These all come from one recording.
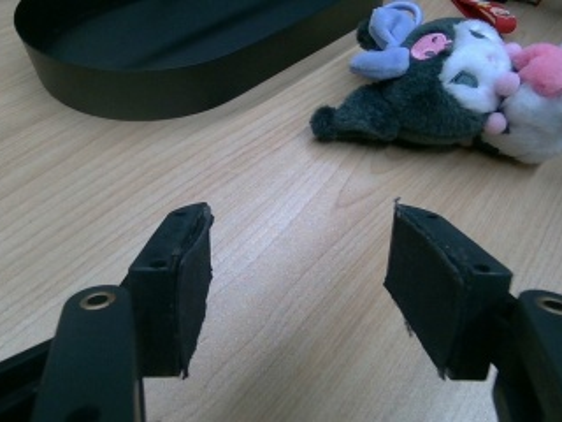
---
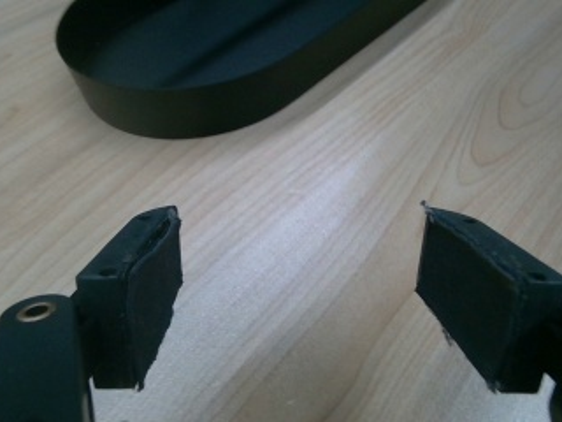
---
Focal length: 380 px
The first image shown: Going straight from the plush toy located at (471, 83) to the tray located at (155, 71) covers 15 centimeters.
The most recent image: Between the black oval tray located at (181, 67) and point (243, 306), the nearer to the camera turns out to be point (243, 306).
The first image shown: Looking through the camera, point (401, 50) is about 19 centimeters away.
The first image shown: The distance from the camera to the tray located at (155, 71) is 19 centimeters.
